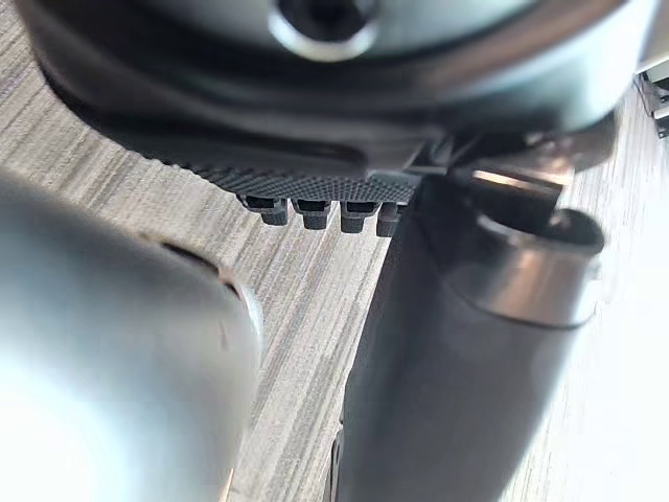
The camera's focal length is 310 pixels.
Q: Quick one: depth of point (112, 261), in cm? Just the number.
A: 10.0
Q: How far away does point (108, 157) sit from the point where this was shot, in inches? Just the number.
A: 19.3
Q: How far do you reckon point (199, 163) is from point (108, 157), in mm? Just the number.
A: 572
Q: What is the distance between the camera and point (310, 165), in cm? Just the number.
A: 5.9
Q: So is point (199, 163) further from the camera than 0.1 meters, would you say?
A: No
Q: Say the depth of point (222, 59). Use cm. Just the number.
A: 4.4
